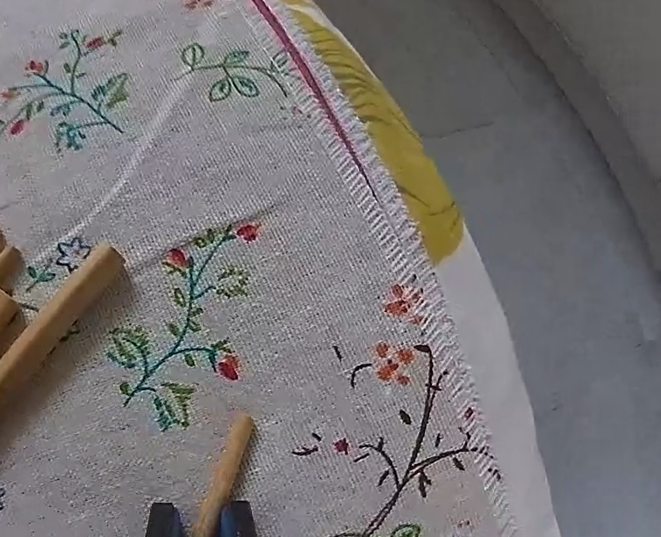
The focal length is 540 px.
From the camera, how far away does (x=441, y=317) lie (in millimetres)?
137

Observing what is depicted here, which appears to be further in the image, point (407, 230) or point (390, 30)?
point (390, 30)

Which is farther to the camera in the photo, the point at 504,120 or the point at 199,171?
the point at 504,120

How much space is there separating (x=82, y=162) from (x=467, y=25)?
63.7 centimetres

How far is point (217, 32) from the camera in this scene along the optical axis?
0.153 meters

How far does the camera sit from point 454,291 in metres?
0.143

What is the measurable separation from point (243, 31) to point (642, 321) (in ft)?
1.941

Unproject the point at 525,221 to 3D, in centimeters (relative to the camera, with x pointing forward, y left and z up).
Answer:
(56.0, -21.2, 5.8)

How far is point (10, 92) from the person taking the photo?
13.6cm

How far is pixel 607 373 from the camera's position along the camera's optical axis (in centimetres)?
53.7

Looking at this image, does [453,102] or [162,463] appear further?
[453,102]

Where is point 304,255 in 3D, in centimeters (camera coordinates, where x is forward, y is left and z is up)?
(13.5, 0.6, 0.3)

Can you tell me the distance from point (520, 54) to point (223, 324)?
670mm

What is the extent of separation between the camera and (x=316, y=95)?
0.150 metres

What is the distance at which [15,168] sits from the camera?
129 millimetres

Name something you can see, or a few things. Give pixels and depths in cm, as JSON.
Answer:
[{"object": "floral tablecloth", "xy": [41, 26], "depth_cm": 14.6}]

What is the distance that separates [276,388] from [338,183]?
2.18 inches

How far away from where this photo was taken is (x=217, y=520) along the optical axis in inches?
4.40
